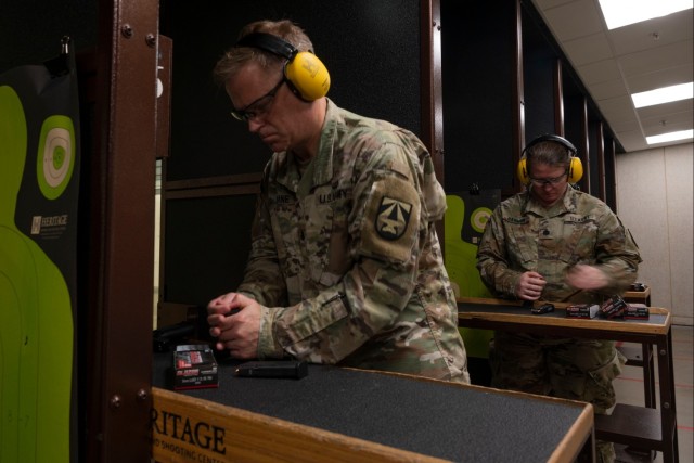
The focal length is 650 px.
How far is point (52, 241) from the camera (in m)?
1.164
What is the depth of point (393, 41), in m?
2.151
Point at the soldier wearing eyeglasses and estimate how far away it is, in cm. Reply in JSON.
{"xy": [334, 226], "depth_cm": 145.0}
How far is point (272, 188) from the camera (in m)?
1.645
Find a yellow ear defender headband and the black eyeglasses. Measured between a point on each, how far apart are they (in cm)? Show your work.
Yellow ear defender headband: pixel (295, 65), depth ≈ 143.7 cm
Black eyeglasses: pixel (257, 105), depth ≈ 149.4 cm
Offset in the image plane ≈ 12.1 cm
Depth offset = 149.4 − 143.7 = 5.7 cm
Straight-line distance = √(offset in the image plane² + depth offset²) = √(12.1² + 5.7²) = 13.4 cm
